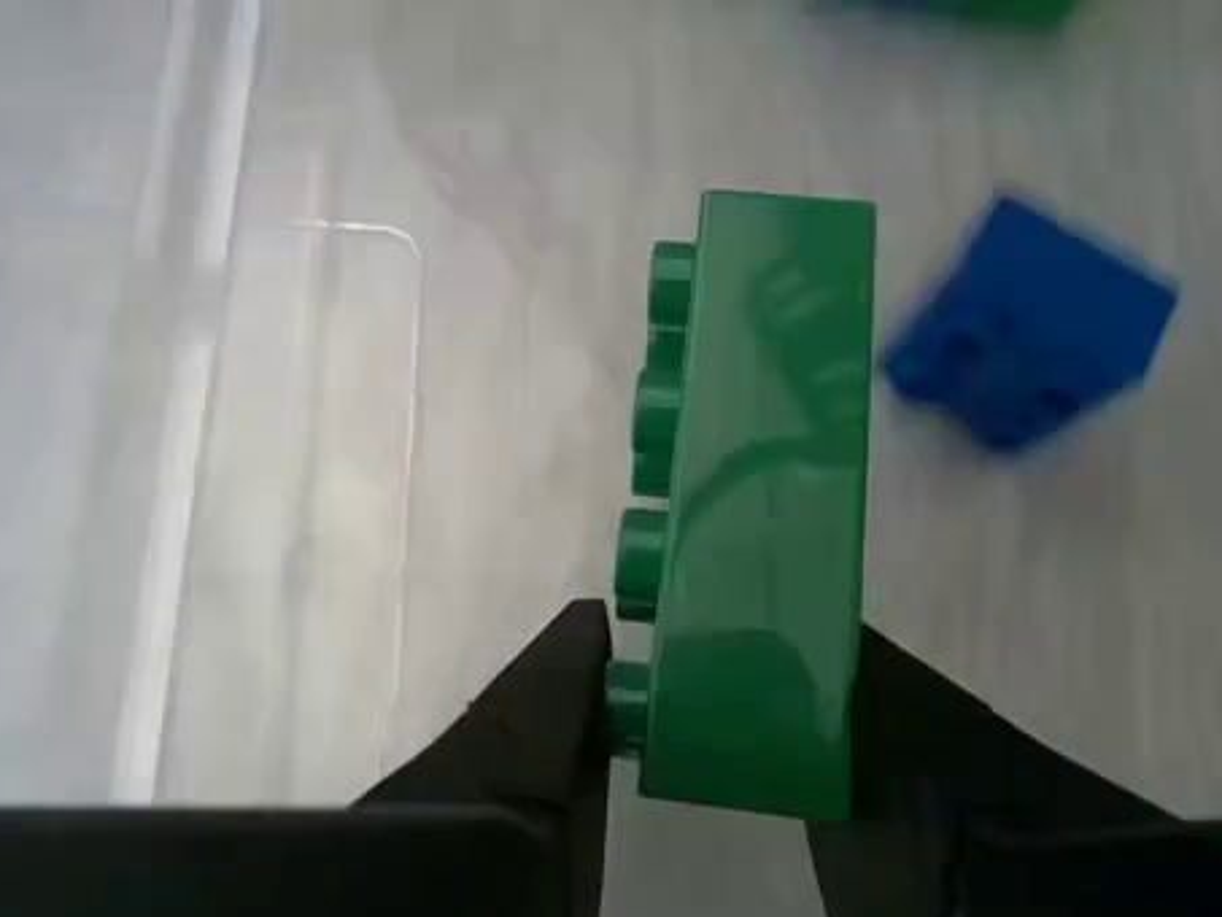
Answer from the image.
How wide is the small blue block at (1029, 322) where the fingers would close on it? I need it in centimetres. Approx. 3.0 centimeters
The small blue block at (1029, 322) and the long green block at (759, 500): which is further from the camera? The small blue block
